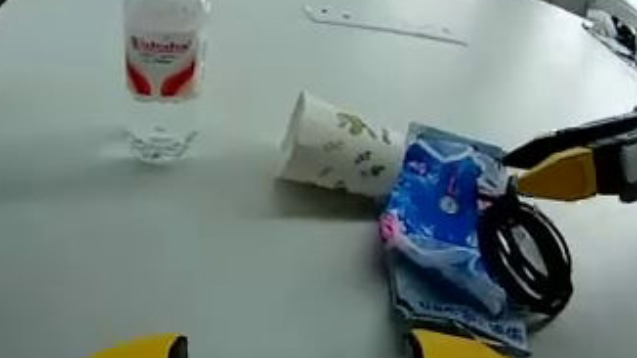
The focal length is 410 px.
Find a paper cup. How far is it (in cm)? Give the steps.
Position in the image: (337, 149)
Endpoints: (331, 188), (355, 111)
Size in pixels = √((355 - 331)² + (188 - 111)²) = 81 px
Actual size ≈ 5.6 cm
Distance from the camera = focal length × actual size / size in pixels = 410 × 5.6 / 81 = 28.3 cm
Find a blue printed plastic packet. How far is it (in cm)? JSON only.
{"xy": [428, 223], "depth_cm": 29.1}
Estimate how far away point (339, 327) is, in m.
0.233
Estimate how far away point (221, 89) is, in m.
0.386
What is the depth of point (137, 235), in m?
0.249
